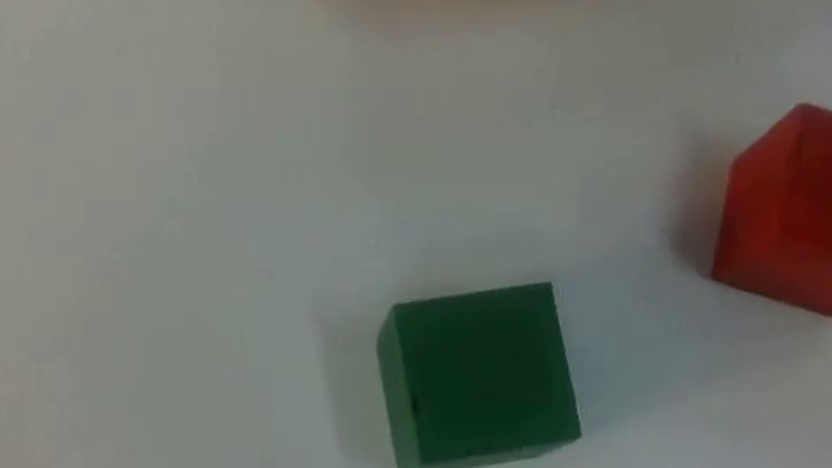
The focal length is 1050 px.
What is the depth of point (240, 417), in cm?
34.5
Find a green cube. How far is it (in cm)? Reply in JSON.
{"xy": [478, 378], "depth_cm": 31.0}
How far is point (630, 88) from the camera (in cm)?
39.0
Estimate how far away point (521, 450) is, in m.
0.312
